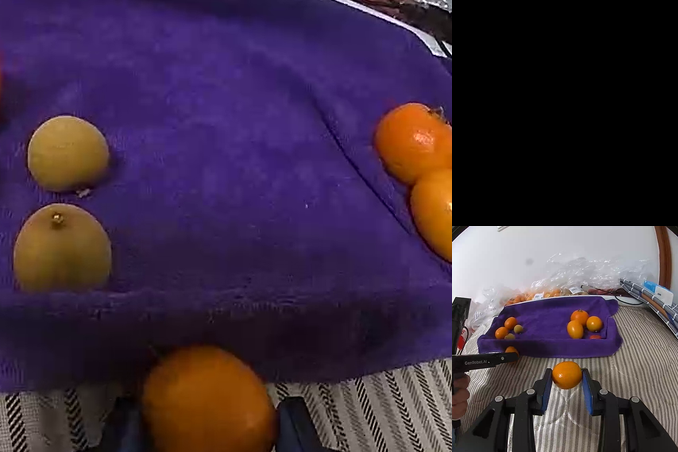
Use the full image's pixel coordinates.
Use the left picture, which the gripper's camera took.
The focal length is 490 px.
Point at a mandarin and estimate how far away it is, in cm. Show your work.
Pixel: (207, 419)
Opposite edges: (151, 438), (268, 393)
Span in pixels = sqrt((268 - 151)^2 + (438 - 393)^2) = 125 px
Real span ≈ 3.0 cm
Distance = focal length * real span / span in pixels = 490 * 3.0 / 125 = 11.8 cm
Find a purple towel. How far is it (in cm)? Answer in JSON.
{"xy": [217, 69], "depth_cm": 22.0}
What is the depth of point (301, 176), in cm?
19.9
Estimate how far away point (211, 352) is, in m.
0.116
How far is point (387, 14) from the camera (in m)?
0.326
